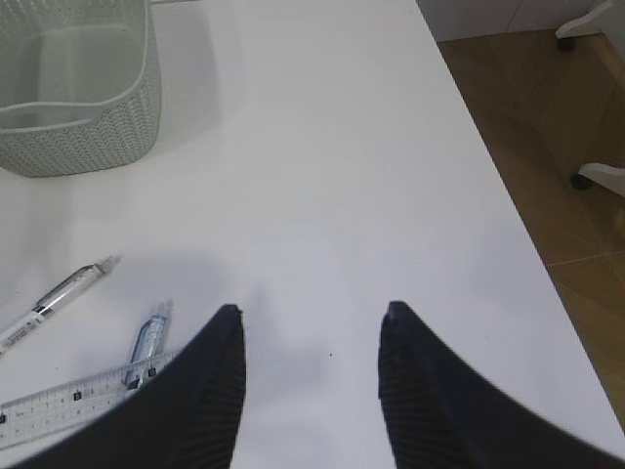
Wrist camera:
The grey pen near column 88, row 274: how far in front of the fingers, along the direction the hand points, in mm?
212 millimeters

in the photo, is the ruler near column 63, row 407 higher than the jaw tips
No

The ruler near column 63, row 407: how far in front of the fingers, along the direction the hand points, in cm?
14.1 centimeters

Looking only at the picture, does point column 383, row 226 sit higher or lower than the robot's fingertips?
Higher

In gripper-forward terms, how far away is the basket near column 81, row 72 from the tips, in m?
0.381 meters

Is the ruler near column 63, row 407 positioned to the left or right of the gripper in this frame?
Left

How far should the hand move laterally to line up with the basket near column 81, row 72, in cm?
Left 21.0 centimeters

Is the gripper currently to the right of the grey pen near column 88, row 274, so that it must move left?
Yes

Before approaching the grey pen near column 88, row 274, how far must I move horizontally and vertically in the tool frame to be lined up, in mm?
Left 160 millimeters / down 113 millimeters

